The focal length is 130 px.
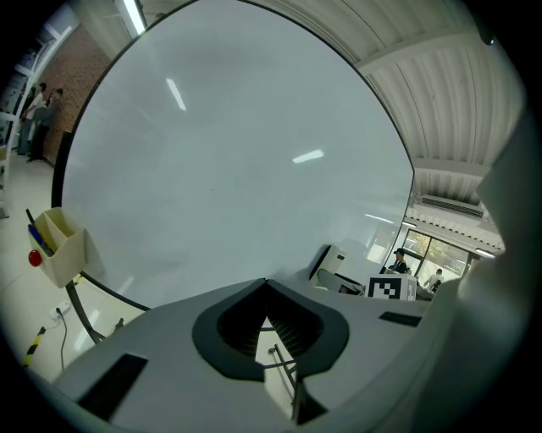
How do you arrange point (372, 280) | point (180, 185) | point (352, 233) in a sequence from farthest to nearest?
point (352, 233) > point (180, 185) > point (372, 280)

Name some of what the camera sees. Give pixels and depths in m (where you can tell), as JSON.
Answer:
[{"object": "whiteboard", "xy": [228, 168], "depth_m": 0.231}, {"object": "yellow pen holder", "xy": [58, 246]}]

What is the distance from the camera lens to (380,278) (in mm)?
156

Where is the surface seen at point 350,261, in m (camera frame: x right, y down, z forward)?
(0.298, 0.180, 0.405)

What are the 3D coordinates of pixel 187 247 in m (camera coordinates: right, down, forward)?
(-0.167, 0.073, 0.236)

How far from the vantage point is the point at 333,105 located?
0.845 ft

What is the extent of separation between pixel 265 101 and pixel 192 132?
156 mm

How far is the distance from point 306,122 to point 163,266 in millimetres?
458

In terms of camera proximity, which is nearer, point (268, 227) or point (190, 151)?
point (190, 151)

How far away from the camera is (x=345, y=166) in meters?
0.307

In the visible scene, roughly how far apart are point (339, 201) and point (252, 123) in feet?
0.935

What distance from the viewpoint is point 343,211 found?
1.107ft

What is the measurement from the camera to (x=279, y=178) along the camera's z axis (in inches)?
10.34

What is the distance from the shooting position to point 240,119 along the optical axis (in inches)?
8.36

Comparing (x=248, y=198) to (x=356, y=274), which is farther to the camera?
(x=356, y=274)

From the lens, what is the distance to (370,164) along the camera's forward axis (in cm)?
33.8

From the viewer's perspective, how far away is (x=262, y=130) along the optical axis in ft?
0.750

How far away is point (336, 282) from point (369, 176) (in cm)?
34.3
